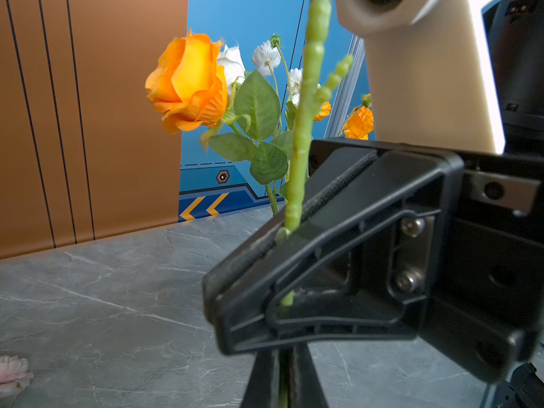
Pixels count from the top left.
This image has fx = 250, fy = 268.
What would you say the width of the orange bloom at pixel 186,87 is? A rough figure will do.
About 6 cm across.

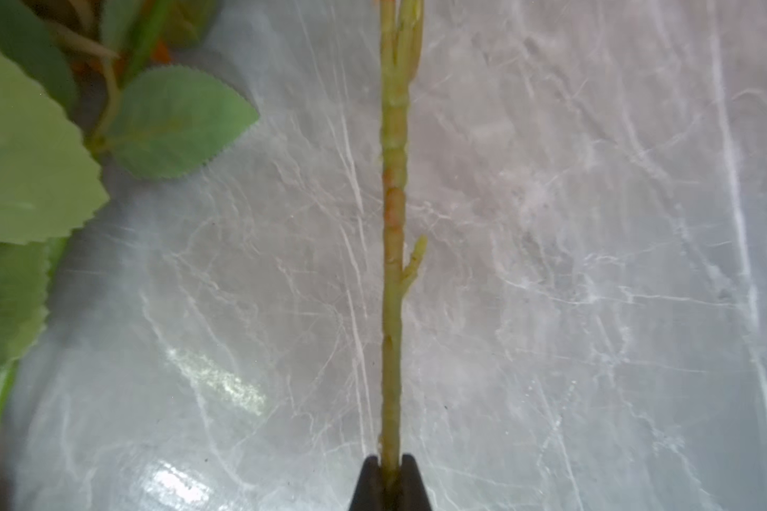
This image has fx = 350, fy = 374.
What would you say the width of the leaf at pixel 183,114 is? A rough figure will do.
About 4 cm across.

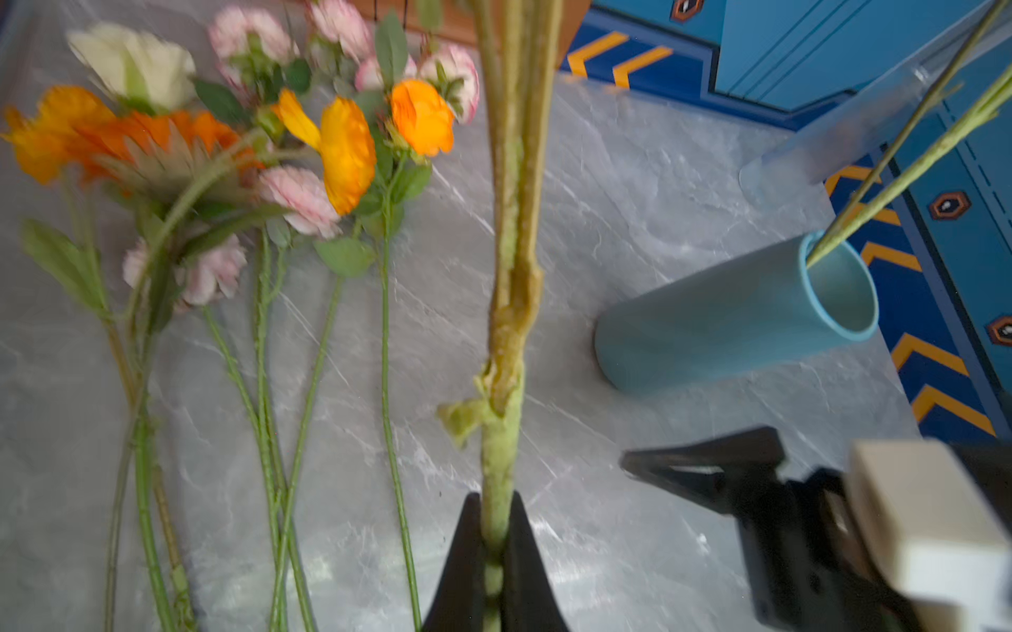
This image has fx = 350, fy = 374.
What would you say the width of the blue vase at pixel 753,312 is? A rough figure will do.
About 8 cm across.

